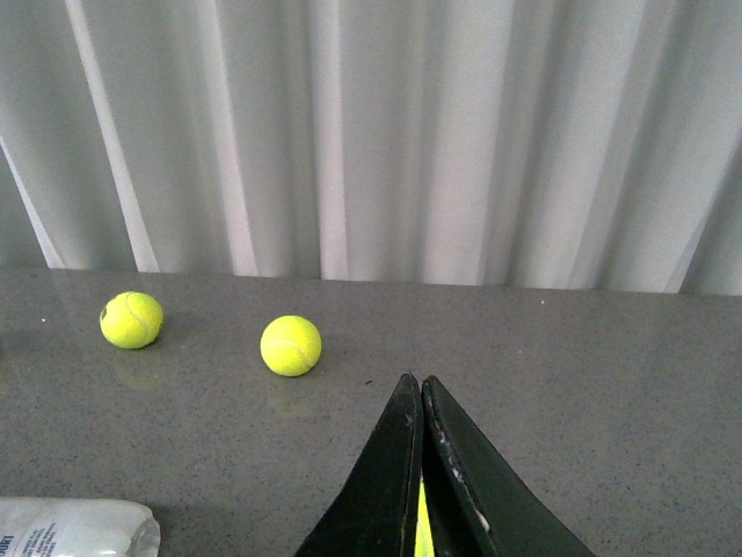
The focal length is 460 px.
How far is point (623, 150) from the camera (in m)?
0.615
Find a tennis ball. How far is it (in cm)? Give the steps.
Location: (292, 341)
Edge pixels: (261, 346), (320, 346)
Apparent size = 320 − 261 = 59 px
Actual size ≈ 6.4 cm
Depth = focal length × actual size / apparent size = 460 × 6.4 / 59 = 49.9 cm
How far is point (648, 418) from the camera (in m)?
0.479
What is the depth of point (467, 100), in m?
0.587
